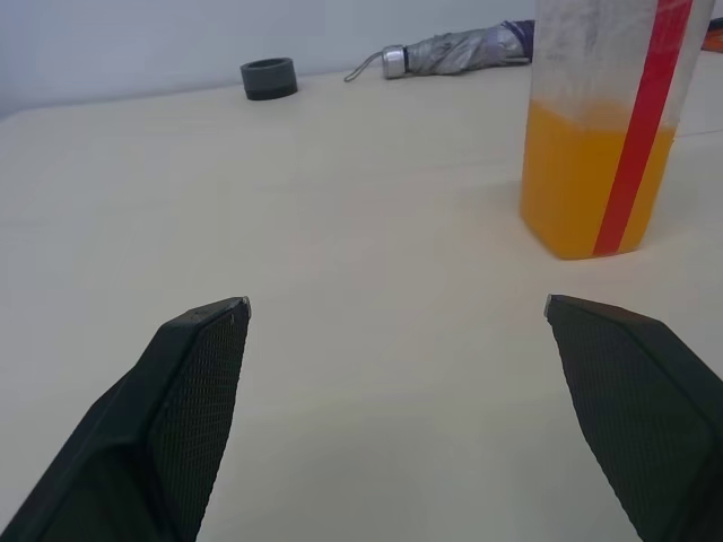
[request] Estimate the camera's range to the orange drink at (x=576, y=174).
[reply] 18.6 cm.
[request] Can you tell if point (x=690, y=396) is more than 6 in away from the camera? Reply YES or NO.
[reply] NO.
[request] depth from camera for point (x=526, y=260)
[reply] 21.3 cm.
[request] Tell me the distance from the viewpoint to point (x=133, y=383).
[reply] 6.4 cm.
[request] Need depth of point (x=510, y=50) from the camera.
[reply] 52.2 cm.
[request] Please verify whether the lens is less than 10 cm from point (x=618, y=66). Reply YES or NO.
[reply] NO.
